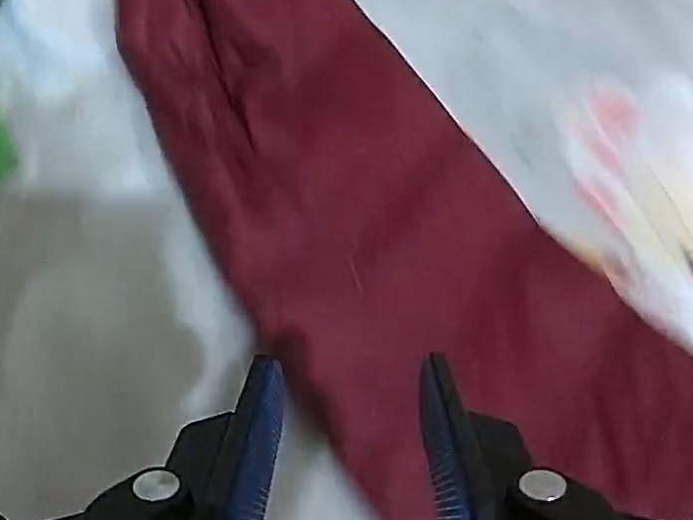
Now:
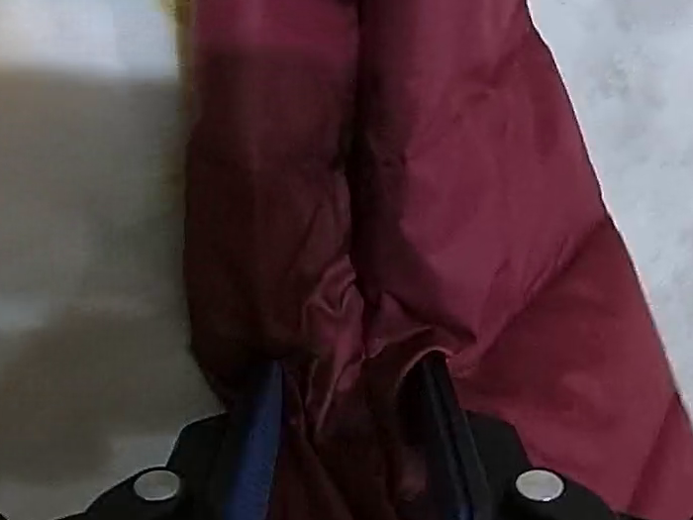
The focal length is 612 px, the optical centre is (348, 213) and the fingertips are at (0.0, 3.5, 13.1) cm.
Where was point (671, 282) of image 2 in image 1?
[457, 63]
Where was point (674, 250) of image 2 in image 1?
[455, 43]
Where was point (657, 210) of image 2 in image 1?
[436, 21]
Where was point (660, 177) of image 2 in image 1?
[437, 1]
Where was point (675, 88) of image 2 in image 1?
out of view
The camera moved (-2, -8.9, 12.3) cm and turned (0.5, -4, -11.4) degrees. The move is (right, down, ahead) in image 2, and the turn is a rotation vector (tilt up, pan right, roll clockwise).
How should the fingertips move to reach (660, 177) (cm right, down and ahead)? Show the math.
Match in image 1: (437, 1)
Lens distortion: too large to triangulate
Depth ≈ 20.0 cm
Right of the camera ≈ 11.3 cm
Down from the camera ≈ -1.3 cm
From the fingertips = (right, down, depth) - fingertips = (11.3, -1.3, 20.0) - (0.0, 3.5, 13.1) = (11.3, -4.8, 6.9) cm
Would closing now pinch that exact spot? no
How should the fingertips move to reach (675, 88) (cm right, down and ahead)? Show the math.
Match in image 1: out of view, so can't triangulate
Depth ≈ 21.5 cm
Right of the camera ≈ 13.1 cm
Down from the camera ≈ -5.0 cm
From the fingertips = (right, down, depth) - fingertips = (13.1, -5.0, 21.5) - (0.0, 3.5, 13.1) = (13.1, -8.5, 8.4) cm
Would closing now pinch that exact spot? no
